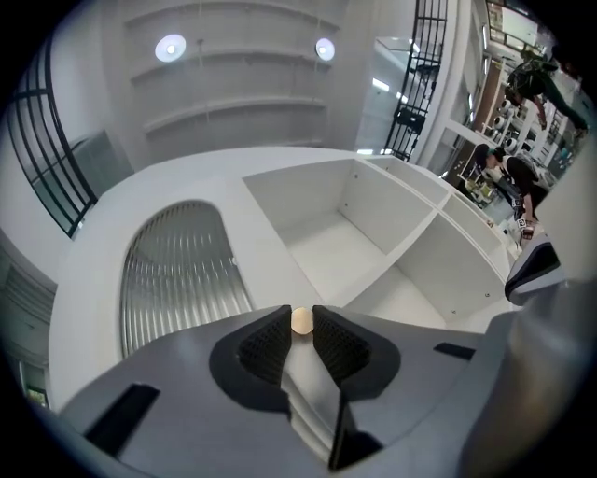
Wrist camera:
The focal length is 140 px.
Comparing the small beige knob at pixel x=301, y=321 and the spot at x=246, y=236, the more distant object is the spot at x=246, y=236.
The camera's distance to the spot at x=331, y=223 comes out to 555mm.
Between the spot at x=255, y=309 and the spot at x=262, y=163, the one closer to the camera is the spot at x=255, y=309.
